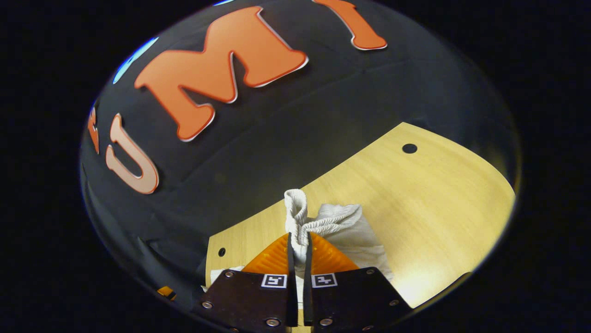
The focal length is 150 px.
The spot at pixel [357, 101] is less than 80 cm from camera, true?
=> yes
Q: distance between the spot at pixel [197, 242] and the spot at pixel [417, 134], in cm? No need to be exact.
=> roughly 114 cm
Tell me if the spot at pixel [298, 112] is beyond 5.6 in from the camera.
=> yes
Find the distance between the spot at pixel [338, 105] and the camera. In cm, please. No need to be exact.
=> roughly 37 cm
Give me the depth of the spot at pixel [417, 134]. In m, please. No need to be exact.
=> roughly 0.44 m
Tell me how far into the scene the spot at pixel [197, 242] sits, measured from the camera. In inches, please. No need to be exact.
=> roughly 21 in
